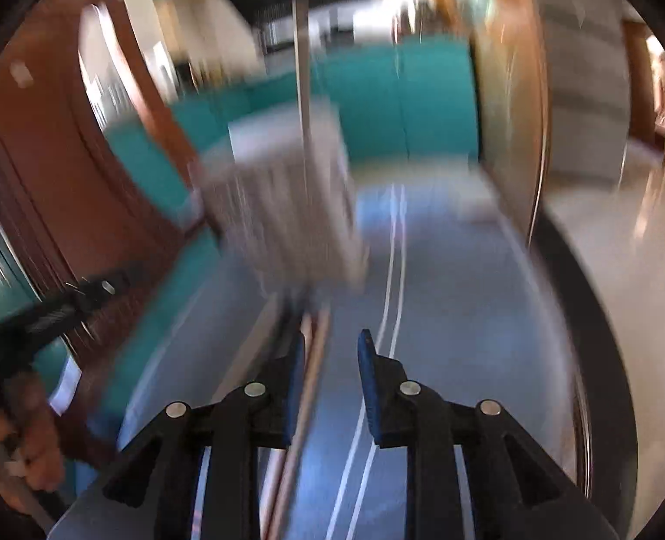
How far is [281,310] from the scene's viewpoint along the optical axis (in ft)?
0.963

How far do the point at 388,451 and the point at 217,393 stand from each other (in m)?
0.169

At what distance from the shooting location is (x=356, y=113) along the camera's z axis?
1.304 meters

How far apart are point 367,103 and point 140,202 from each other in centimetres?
136.3

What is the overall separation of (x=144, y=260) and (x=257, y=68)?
2015 mm

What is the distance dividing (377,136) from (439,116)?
382mm

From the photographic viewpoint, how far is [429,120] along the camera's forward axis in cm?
123.4

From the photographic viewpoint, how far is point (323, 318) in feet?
0.881

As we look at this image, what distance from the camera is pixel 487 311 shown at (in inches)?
8.03

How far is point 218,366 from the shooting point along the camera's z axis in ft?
0.827

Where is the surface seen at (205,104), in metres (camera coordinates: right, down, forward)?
(-0.612, -0.799, 1.003)

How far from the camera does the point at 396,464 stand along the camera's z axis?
143 mm

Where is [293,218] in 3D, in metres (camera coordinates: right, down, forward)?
(-0.034, -0.046, 0.230)

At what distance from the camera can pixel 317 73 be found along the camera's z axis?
1.170 m

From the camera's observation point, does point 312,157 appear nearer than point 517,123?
Yes

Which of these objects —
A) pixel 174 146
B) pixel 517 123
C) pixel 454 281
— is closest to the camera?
pixel 454 281

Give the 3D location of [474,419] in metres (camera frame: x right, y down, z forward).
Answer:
(0.042, 0.044, 0.061)

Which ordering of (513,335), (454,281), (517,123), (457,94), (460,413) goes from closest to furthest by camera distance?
1. (460,413)
2. (513,335)
3. (454,281)
4. (517,123)
5. (457,94)

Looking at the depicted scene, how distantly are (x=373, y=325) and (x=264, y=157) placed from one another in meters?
0.176

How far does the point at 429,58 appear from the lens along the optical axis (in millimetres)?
989

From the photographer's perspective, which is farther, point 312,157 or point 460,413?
point 312,157

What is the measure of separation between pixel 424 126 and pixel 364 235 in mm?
1276
